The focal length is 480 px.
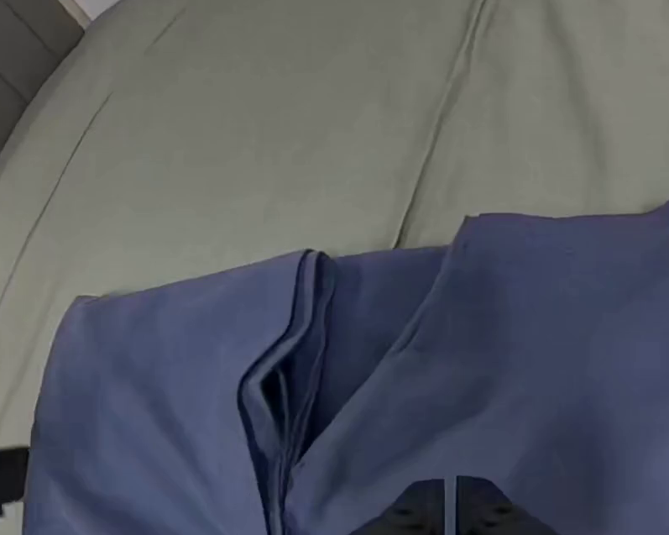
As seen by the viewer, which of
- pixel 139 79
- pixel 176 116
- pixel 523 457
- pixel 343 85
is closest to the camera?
pixel 523 457

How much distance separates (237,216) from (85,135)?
394 millimetres

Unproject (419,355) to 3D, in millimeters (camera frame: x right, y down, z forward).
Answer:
(31, 33, 172)

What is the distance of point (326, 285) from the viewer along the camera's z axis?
204mm

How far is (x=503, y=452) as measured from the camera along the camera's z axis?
0.472 ft

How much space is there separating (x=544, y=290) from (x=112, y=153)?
1.507 feet

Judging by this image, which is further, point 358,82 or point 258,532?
point 358,82

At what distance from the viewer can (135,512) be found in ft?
0.635

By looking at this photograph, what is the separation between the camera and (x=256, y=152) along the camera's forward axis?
0.328 metres

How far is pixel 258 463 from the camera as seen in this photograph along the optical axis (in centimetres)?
18.4

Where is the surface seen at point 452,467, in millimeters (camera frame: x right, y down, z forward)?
(38, 67, 147)

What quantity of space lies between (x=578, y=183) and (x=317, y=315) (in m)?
0.132

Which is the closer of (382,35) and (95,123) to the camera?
(382,35)

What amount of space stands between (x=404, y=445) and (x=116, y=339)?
193 millimetres

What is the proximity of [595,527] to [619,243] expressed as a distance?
105 millimetres

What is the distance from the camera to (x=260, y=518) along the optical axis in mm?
169

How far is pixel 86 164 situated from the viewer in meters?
0.501

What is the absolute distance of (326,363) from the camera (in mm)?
196

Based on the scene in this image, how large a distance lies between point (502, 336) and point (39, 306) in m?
0.412

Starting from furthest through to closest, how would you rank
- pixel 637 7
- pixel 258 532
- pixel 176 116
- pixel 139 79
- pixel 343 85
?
pixel 139 79
pixel 176 116
pixel 343 85
pixel 637 7
pixel 258 532

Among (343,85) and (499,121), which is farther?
(343,85)

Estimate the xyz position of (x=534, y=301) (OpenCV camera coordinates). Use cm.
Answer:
(7.3, 1.2, 16.3)

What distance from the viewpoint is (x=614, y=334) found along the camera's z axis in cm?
14.3
